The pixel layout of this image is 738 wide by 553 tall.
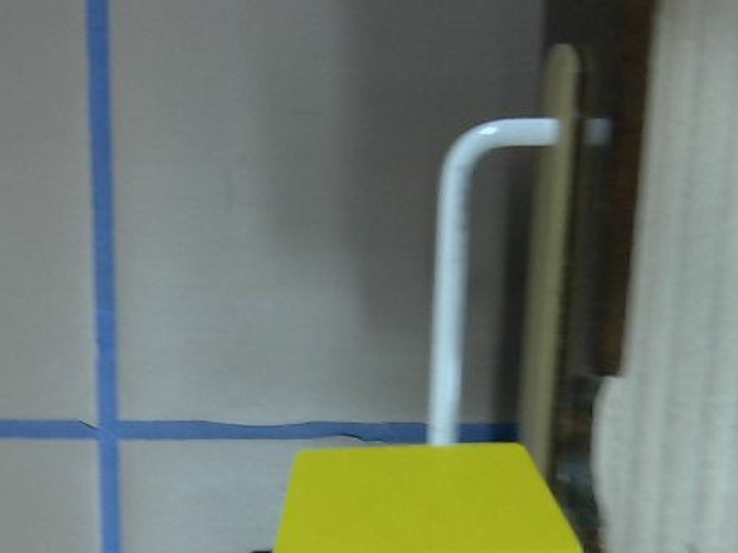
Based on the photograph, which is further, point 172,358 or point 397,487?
point 172,358

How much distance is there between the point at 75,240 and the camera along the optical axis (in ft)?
1.221

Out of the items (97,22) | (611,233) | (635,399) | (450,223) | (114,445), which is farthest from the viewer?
(114,445)

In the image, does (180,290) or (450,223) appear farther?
(180,290)

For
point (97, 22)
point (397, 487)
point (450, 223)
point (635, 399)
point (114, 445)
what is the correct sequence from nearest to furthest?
point (397, 487), point (450, 223), point (635, 399), point (97, 22), point (114, 445)

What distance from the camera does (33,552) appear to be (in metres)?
0.391

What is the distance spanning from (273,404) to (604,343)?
0.743 ft

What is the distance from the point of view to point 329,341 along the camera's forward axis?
1.267 ft

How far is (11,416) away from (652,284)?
0.991 ft

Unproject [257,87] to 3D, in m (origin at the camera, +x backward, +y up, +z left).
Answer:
(-0.369, 0.088, 0.052)

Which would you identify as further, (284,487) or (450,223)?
(284,487)

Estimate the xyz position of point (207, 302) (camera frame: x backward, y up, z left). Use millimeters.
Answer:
(-380, -13, 78)

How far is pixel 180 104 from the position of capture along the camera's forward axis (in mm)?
367

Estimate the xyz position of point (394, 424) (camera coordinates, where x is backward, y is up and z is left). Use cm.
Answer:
(-39.3, -7.5, -1.3)

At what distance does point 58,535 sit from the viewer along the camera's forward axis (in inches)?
15.37

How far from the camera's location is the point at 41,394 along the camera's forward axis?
1.249 ft

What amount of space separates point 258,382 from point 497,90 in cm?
18.1

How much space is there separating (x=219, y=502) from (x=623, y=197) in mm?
279

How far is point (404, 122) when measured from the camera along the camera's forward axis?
37.5cm

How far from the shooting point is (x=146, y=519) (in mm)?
392

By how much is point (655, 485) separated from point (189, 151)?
0.808 ft

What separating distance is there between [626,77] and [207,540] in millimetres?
311

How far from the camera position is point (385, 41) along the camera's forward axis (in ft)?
1.213
